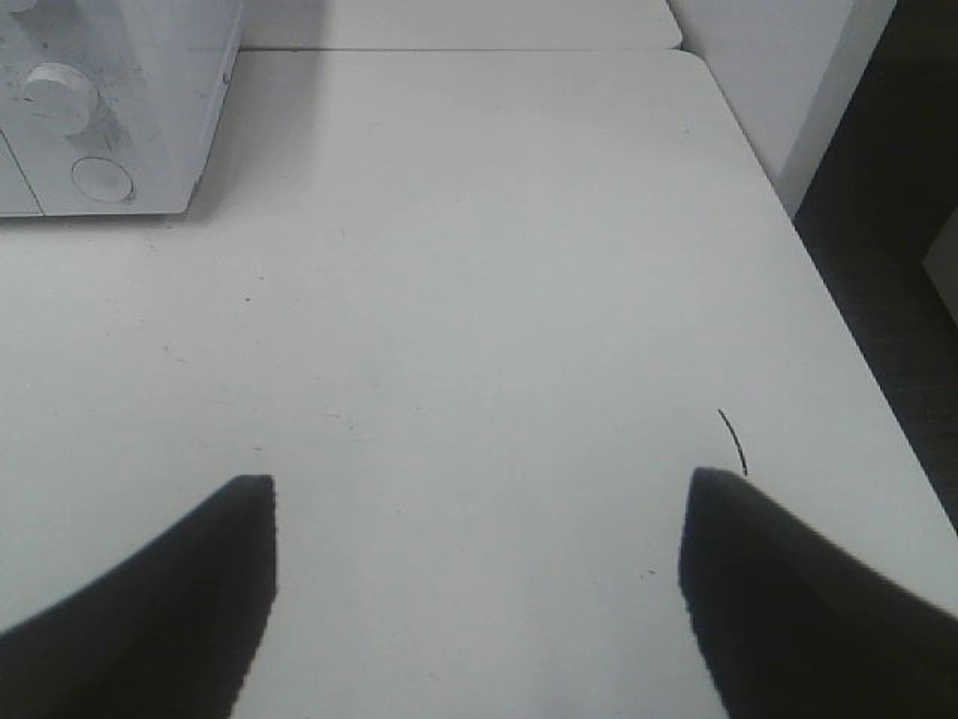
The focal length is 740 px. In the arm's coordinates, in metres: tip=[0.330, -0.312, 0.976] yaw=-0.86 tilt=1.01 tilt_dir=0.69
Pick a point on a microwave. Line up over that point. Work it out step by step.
Microwave: at (114, 86)
Where the gripper would land: below the picture
Gap right in the picture ~ -0.199 m
Gap up in the picture ~ 0.327 m
Picture right, in the arm's axes = (cos(yaw), sin(yaw)) = (cos(-0.86), sin(-0.86)) = (0.652, -0.758)
Picture up, in the arm's axes = (-sin(yaw), cos(yaw)) = (0.758, 0.652)
Move = gap right * picture right + gap up * picture up = -0.199 * (0.652, -0.758) + 0.327 * (0.758, 0.652) = (0.118, 0.364) m
New position = tip + move = (0.330, -0.312) + (0.118, 0.364) = (0.448, 0.052) m
Length of the move = sqrt(0.118**2 + 0.364**2) = 0.383 m
Already lined up (within 0.02 m)? 0.383 >= 0.02, so no
